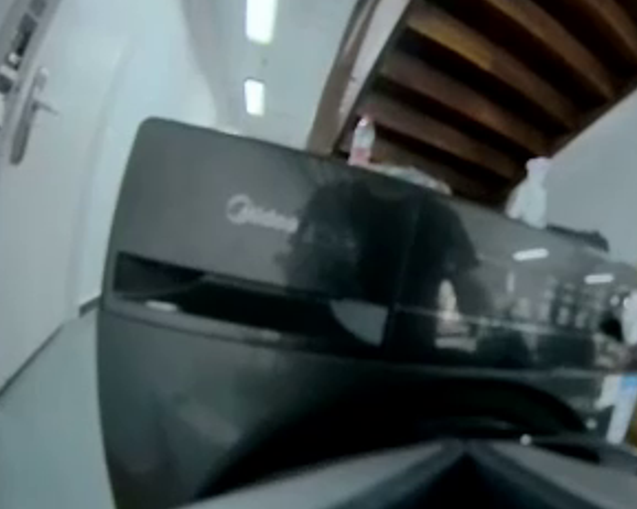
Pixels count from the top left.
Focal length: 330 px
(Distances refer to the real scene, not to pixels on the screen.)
Prompt: What is the distance between the spot at pixel (413, 115) and the spot at pixel (426, 73), measured point to point? No need to be exact. Reply in plain English.
Response: Looks like 1ft.

Prompt: Could you check which is nearer to the camera, the spot at pixel (426, 73) or the spot at pixel (411, 5)? Reply in plain English.
Response: It looks like the spot at pixel (411, 5) is nearer.

Prompt: Say the depth of the spot at pixel (413, 115). No need to be exact. Reply in plain English.
Response: Roughly 6ft.

Prompt: Need depth of the spot at pixel (455, 29) from the camera. No need to be exact. Reply in plain English.
Response: The camera is 4ft from the spot at pixel (455, 29).

Prompt: Which is nearer in depth, the spot at pixel (318, 254) or the spot at pixel (422, 73)? Reply in plain English.
Response: The closer one is the spot at pixel (318, 254).

Prompt: Compute the depth of the spot at pixel (578, 29) in camera coordinates. No need to be exact. Reply in plain English.
Response: Approximately 4ft.

Prompt: Straight-line distance, the spot at pixel (455, 29) to the spot at pixel (422, 73)? No need to be exact. Reply in plain English.
Response: That's roughly 1ft.

